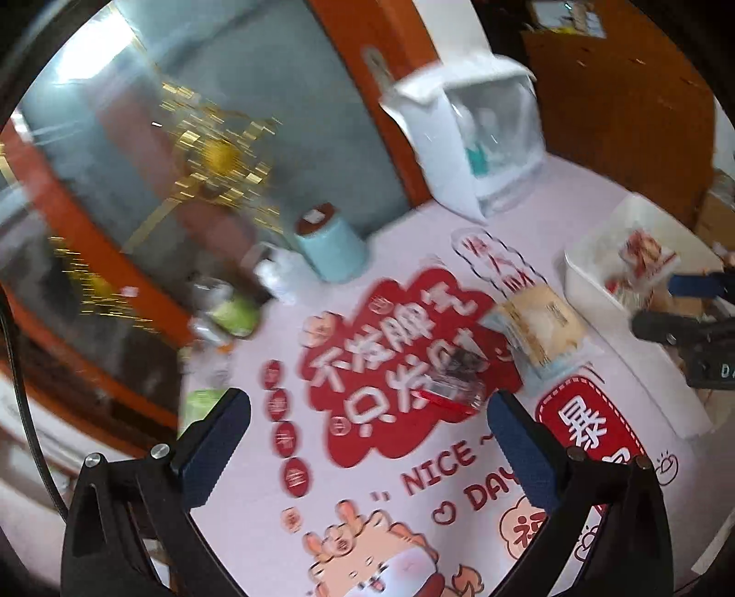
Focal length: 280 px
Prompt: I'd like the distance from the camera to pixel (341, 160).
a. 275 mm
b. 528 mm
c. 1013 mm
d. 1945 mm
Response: b.

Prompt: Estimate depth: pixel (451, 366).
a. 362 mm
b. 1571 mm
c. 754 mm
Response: a.

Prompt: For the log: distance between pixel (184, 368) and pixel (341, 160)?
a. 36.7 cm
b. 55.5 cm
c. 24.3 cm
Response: b.

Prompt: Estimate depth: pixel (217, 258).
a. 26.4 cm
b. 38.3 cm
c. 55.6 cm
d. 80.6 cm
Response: c.

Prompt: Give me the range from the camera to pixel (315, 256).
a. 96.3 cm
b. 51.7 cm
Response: b.

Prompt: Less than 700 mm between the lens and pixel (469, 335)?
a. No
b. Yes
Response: b.

